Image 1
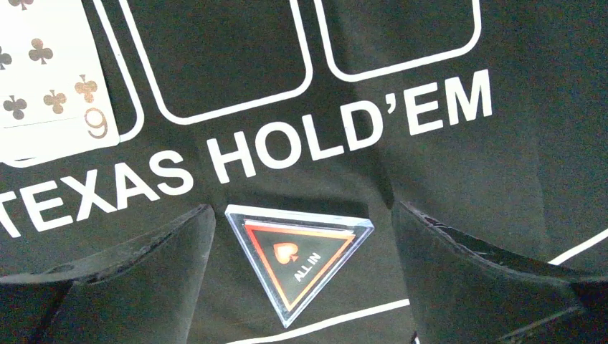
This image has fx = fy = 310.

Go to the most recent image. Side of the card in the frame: left.
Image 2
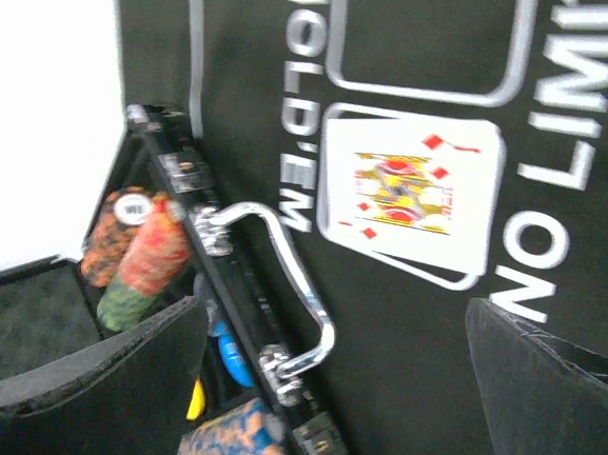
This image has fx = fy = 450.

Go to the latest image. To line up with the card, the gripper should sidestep right.
